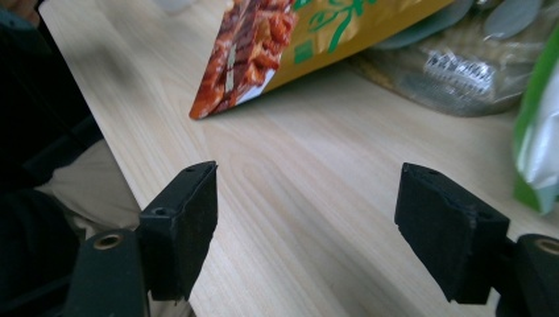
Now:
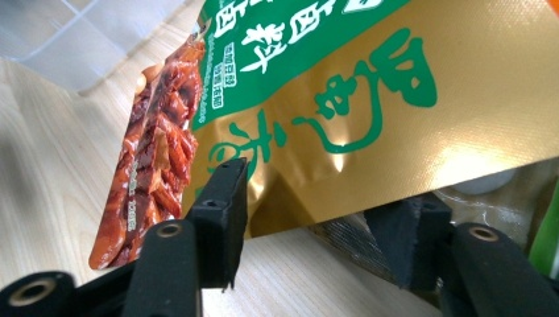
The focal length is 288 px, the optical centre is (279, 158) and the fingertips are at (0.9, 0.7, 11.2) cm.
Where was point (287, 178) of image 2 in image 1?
[378, 18]
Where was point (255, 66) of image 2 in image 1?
out of view
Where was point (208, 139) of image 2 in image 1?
[310, 11]
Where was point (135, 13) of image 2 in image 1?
out of view
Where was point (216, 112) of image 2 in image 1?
out of view
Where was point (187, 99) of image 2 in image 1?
out of view
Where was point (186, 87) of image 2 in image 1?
out of view
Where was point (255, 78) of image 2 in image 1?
out of view
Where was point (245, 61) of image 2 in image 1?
out of view
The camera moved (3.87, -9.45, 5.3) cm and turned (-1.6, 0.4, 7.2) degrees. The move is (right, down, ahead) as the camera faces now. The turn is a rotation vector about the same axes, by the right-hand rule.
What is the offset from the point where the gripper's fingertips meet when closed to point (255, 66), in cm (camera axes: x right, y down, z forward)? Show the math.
In image 1: out of view, so can't triangulate
Depth ≈ 11.6 cm
Right of the camera = (x − centre x) × depth / focal length = (255 − 279) × 11.6 / 288 = -1.0 cm
Down from the camera = (y − centre y) × depth / focal length = (66 − 158) × 11.6 / 288 = -3.7 cm
Offset = (right, down, depth) − fingertips = (-1.0, -3.7, 11.6) − (0.9, 0.7, 11.2) = (-1.9, -4.4, 0.4) cm
Would closing now pinch that exact spot? no
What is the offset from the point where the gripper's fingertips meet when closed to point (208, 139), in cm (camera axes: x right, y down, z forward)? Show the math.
In image 1: (310, 11)
Lens distortion: small
Without the rotation = (310, 11) rotated by (1.6, -0.4, -7.2) degrees = (289, -2)
Disparity in y = -2 − 139 = -141 px
Pixels from centre = -2 − 158 = -160 px
Depth = (focal length × move down − pixels from centre × move ahead) / disparity = (288 × (-9.45) − (-160) × 5.3) / (-141) = (-2721.6 − (-848)) / (-141) = -1873.6 / (-141) = 13.3 cm
Right of the camera = (x − centre x) × depth / focal length = (208 − 279) × 13.3 / 288 = -3.3 cm
Down from the camera = (y − centre y) × depth / focal length = (139 − 158) × 13.3 / 288 = -0.9 cm
Offset = (right, down, depth) − fingertips = (-3.3, -0.9, 13.3) − (0.9, 0.7, 11.2) = (-4.2, -1.6, 2.1) cm
Would closing now pinch that exact spot? no
